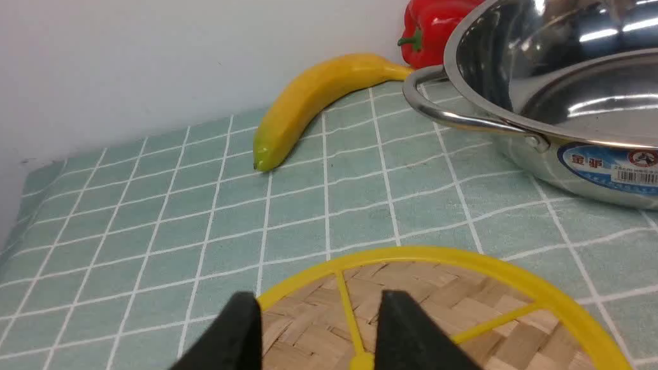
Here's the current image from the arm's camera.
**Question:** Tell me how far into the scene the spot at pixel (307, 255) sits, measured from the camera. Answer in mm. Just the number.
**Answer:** 377

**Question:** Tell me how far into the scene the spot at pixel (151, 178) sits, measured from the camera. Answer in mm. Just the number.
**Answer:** 515

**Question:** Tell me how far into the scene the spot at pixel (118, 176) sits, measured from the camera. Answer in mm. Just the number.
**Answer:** 534

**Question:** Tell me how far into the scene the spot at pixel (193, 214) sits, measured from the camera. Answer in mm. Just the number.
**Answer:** 451

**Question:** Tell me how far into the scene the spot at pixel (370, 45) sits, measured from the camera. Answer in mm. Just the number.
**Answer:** 555

